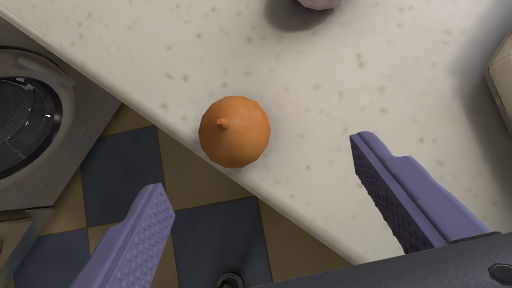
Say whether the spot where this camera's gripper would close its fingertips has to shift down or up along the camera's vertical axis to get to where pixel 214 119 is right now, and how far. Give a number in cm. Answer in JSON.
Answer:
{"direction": "up", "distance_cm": 3.3}

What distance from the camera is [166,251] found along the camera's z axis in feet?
3.90

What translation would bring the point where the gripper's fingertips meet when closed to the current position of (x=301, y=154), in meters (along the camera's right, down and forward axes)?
(0.038, -0.007, 0.121)

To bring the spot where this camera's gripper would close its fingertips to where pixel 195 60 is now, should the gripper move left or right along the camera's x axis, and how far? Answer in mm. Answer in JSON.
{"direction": "left", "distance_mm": 57}

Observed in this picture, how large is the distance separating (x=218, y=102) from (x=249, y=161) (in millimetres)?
51

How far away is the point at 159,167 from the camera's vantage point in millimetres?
1231

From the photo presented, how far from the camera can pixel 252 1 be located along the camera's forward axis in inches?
11.67

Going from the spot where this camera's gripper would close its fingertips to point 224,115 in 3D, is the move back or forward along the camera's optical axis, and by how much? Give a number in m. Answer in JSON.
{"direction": "forward", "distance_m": 0.079}

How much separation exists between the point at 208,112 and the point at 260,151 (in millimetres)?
50

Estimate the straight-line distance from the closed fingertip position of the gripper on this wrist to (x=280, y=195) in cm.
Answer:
12.5

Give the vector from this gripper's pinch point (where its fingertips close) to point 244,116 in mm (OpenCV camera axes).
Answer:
(-9, -36, 82)

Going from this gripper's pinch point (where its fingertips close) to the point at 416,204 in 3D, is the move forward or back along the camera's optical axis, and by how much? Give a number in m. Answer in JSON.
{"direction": "back", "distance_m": 0.061}

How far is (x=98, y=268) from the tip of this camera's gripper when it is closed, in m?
0.07

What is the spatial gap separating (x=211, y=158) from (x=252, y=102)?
5.4cm

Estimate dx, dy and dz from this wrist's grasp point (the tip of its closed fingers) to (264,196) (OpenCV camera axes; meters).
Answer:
(0.006, 0.030, 0.125)

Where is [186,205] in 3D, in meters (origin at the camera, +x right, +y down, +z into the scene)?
(-0.258, 0.229, 1.197)

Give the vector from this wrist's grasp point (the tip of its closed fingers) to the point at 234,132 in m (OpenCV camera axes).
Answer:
(-0.016, -0.024, 0.077)

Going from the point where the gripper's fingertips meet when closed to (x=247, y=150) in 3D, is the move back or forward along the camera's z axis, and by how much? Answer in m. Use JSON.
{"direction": "forward", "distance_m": 0.085}

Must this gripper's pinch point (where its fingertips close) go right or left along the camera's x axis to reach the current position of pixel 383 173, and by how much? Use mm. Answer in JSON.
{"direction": "right", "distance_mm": 43}

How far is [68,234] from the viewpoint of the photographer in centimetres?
125.9
